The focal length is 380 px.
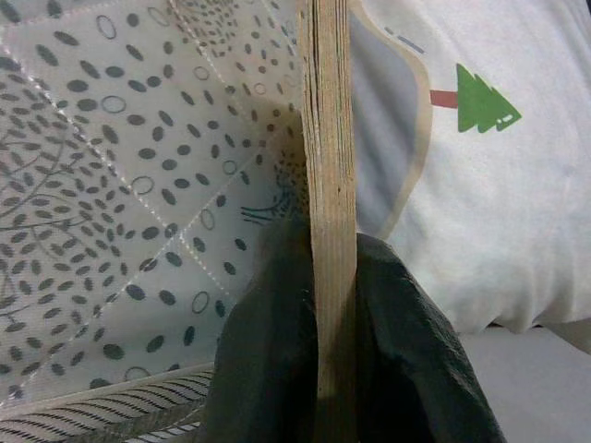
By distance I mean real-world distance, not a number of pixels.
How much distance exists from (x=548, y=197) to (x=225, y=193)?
0.674 feet

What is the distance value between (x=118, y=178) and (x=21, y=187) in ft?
0.116

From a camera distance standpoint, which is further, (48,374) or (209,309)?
(209,309)

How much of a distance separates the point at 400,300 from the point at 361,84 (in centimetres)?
22.7

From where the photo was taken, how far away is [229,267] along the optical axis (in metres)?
0.195

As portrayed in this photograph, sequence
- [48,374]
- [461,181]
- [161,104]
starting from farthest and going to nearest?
[461,181], [161,104], [48,374]

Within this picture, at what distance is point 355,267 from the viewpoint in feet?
0.241

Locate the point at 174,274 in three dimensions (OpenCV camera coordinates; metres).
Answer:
(-0.056, 0.024, 0.170)

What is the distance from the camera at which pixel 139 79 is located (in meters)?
0.179

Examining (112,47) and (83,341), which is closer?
(83,341)

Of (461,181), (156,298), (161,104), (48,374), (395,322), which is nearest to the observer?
(395,322)

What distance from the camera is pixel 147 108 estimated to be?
7.04 inches

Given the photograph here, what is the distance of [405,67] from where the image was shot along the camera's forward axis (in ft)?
0.788

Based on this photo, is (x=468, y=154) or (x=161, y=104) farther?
(x=468, y=154)

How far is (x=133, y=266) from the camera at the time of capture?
0.516 ft

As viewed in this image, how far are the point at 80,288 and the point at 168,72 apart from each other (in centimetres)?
11.7

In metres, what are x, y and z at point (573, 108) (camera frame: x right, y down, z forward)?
(0.192, -0.078, 0.257)

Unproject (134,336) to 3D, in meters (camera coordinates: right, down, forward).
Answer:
(-0.066, 0.047, 0.151)

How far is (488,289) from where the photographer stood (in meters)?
0.240

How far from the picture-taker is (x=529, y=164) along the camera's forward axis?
0.775 feet

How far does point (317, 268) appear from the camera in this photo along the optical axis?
0.239 feet

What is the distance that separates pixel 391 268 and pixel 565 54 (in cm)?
28.3

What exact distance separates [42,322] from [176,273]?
0.055m
